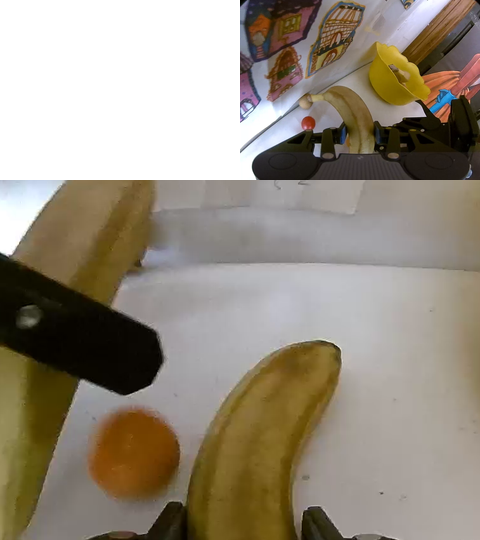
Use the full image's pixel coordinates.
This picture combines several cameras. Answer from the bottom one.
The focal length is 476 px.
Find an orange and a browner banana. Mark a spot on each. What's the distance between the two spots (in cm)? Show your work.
Orange: at (134, 453), depth: about 16.0 cm
Browner banana: at (252, 475), depth: about 13.1 cm
Gap across the image: about 4.0 cm
Depth gap = 16.0 - 13.1 = 2.9 cm
Total distance = sqrt(gap across the image^2 + depth gap^2) = sqrt(4.0^2 + 2.9^2) = 4.9 cm
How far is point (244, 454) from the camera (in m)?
0.14
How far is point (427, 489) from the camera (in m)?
0.18
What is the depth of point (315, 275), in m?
0.24
